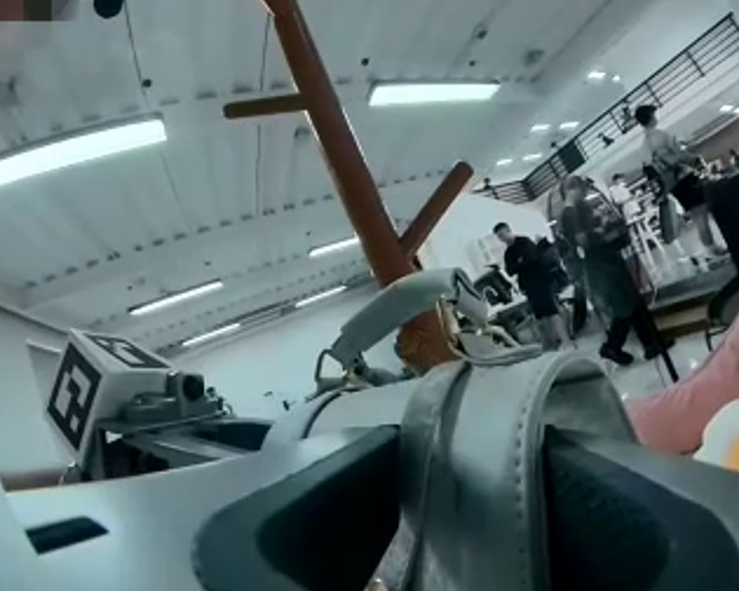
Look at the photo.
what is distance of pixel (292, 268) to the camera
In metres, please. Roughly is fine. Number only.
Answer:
5.27
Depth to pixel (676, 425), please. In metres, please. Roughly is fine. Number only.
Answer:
0.68
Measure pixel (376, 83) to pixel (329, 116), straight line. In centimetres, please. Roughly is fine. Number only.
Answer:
216
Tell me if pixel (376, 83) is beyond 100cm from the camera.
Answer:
yes
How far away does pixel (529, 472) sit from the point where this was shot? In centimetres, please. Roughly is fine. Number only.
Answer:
9
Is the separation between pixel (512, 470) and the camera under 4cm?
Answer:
no
